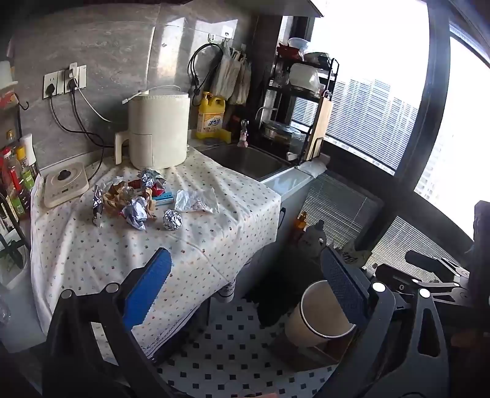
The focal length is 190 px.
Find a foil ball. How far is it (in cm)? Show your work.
Location: (172, 219)
Edge pixels: (172, 209), (172, 230)
Size in pixels = 230 − 209 = 21 px
Actual size ≈ 4.5 cm
Depth = focal length × actual size / size in pixels = 190 × 4.5 / 21 = 40.7 cm
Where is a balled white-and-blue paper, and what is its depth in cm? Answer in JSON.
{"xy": [136, 215], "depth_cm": 35.1}
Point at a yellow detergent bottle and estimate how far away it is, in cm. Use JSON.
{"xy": [211, 114], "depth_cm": 85.0}
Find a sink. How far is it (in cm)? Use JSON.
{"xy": [245, 159], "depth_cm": 95.6}
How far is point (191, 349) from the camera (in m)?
0.81
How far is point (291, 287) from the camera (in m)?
1.29
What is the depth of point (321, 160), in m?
0.95
